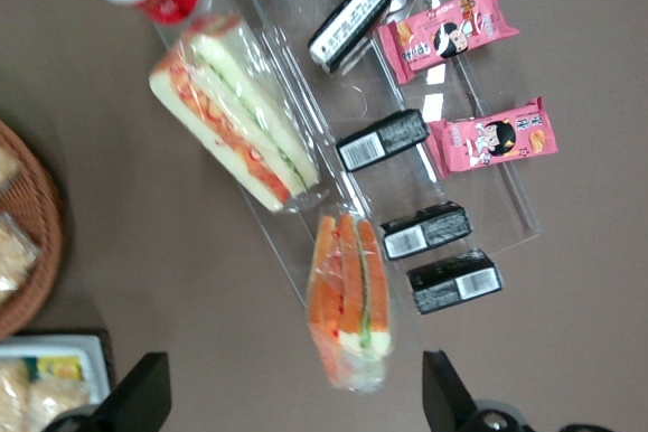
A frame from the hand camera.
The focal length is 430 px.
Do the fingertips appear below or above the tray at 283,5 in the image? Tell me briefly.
In the image, the fingertips are below the tray at 283,5.
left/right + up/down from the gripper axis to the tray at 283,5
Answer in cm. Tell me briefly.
It's 3.7 centimeters left and 22.5 centimeters up.
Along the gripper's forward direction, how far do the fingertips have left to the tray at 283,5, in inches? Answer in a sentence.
For the fingertips to be even with the tray at 283,5, the arm must advance 12.7 inches.
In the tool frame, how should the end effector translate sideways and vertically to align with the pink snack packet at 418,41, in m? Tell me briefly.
You'd move 0.093 meters right and 0.175 meters up.
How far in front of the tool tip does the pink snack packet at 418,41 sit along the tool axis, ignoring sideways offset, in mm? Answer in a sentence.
Counting only the direction the gripper points, the pink snack packet at 418,41 is ahead of the jaw tips by 270 millimeters.
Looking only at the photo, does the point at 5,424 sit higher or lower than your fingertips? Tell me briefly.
In the photo, the point at 5,424 appears lower than the fingertips.
